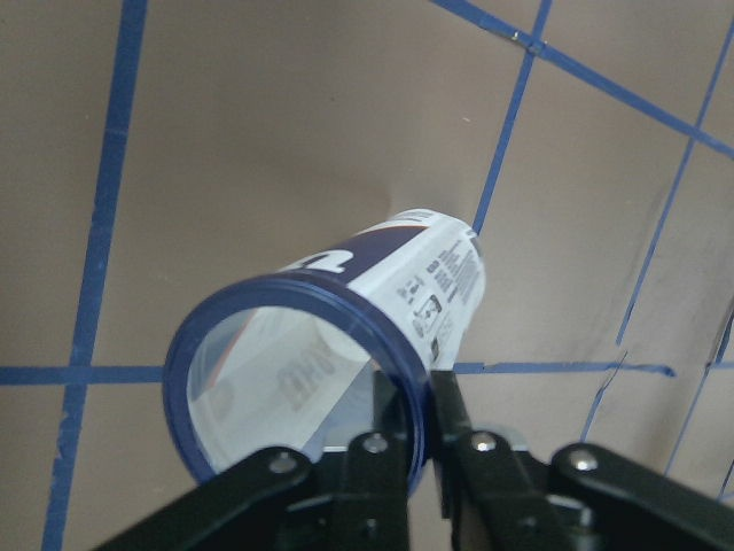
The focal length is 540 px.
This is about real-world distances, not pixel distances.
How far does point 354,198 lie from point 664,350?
0.464 metres

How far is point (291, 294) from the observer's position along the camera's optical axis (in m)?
0.142

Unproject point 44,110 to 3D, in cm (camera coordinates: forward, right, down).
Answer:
(22.7, -14.1, -6.9)

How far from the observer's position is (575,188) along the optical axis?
0.433 meters

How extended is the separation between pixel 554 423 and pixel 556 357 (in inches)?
3.12

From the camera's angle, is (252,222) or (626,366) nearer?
(252,222)

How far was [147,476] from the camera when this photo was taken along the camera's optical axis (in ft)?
1.009

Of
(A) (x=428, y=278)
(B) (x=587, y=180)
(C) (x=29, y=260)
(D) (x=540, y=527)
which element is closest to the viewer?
(D) (x=540, y=527)

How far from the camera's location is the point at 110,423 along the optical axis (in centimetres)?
28.6

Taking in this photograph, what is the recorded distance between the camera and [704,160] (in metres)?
0.526

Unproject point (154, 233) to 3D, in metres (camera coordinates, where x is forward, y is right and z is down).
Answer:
(0.267, -0.111, -0.020)

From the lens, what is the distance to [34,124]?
22.7 cm

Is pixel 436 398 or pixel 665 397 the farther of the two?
pixel 665 397

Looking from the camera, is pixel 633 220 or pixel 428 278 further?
pixel 633 220

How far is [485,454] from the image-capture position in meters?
0.109

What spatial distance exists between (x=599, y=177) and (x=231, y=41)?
0.317 meters

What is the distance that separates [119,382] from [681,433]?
0.711m

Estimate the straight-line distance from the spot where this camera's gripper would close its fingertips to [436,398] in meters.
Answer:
0.023

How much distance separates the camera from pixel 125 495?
0.304 metres

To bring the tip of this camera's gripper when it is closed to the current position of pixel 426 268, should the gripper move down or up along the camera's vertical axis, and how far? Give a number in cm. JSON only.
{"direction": "up", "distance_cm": 4.1}

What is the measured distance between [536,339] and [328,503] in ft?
1.344

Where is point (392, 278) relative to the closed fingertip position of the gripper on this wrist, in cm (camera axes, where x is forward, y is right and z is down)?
(0.9, -0.6, -3.7)

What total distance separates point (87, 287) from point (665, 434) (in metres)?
0.693

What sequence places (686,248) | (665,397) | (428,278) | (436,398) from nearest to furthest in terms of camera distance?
1. (436,398)
2. (428,278)
3. (686,248)
4. (665,397)

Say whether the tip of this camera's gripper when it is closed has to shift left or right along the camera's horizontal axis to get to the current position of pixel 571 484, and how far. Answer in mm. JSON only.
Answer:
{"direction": "right", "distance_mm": 25}

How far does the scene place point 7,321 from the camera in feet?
0.802

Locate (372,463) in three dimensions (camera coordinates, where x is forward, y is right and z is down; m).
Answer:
(0.106, -0.001, 0.038)
